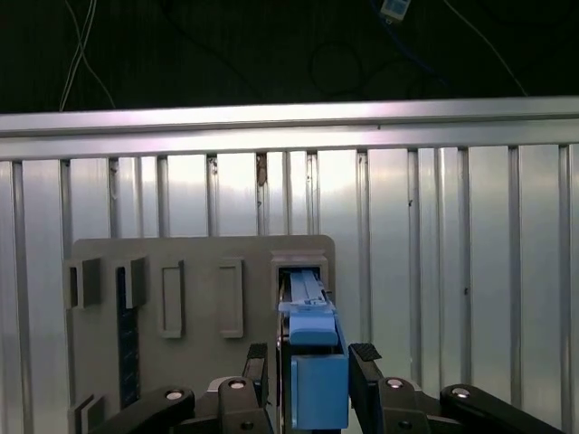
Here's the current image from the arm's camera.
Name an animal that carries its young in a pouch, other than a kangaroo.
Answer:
A wombat
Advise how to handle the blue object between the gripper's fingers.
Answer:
Grip it gently by its sides and move it slowly so it doesn't catch on the grey board.
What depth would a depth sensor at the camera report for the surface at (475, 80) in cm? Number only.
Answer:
110.2
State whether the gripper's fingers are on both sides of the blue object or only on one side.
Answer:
On both sides
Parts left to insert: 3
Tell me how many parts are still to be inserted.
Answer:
There are 3 parts left to insert.
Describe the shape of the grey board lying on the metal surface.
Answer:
It is a flat, roughly rectangular panel with rounded corners.
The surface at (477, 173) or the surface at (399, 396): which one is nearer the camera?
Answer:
surface at (399, 396)
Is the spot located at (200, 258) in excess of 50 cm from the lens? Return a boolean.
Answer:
false
